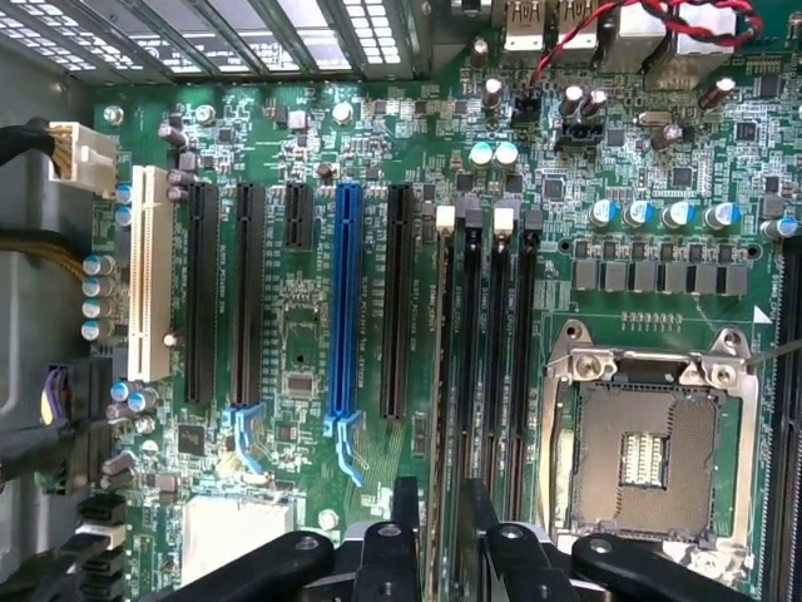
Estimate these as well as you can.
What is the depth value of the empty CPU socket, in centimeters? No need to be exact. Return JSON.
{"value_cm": 19}
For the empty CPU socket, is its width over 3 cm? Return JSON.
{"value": true}
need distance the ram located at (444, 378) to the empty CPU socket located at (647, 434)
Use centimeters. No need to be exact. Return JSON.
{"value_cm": 8}
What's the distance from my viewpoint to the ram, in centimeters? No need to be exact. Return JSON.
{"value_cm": 19}
